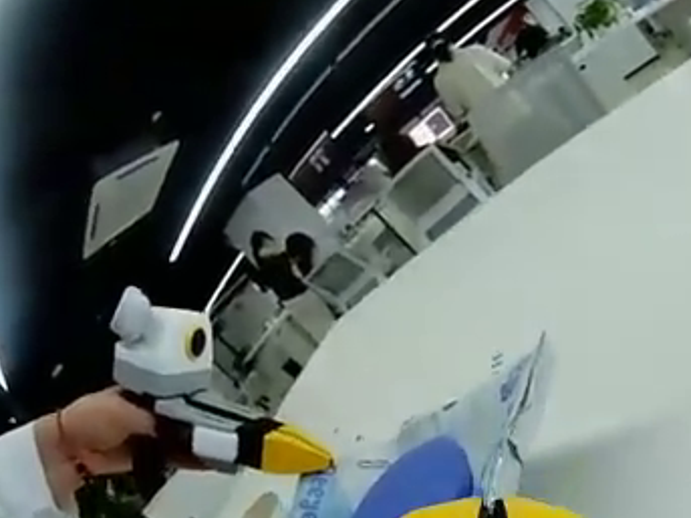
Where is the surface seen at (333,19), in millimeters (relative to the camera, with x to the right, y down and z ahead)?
(-281, -2270, 3654)

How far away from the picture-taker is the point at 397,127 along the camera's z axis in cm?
331.1

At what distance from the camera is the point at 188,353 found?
30.7cm

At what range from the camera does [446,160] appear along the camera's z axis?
7.979 feet

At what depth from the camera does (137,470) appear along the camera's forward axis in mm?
287

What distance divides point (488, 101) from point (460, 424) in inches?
56.38

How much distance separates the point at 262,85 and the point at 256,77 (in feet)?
0.41

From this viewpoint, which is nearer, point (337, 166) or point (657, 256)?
point (657, 256)

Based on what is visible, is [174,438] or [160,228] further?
[160,228]

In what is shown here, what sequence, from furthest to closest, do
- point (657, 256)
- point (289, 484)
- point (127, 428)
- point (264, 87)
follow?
point (264, 87) > point (289, 484) > point (127, 428) > point (657, 256)

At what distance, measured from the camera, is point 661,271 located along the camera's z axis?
0.774 feet

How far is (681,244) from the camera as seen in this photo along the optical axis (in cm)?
23.4

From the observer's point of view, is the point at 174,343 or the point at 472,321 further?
the point at 472,321

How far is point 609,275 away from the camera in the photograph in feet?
0.95

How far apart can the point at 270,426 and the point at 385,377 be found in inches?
10.46

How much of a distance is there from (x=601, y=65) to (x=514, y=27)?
240.8 centimetres

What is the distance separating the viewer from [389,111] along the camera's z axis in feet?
10.82

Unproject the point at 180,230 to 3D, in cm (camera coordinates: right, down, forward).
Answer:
(-212.0, -38.7, 511.8)

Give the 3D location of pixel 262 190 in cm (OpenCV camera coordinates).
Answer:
(-121.9, -97.5, 603.3)

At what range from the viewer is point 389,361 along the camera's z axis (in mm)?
569

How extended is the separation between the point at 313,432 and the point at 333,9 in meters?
3.85

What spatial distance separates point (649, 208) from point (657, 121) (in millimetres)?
243

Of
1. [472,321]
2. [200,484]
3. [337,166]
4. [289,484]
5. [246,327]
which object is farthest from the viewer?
[246,327]
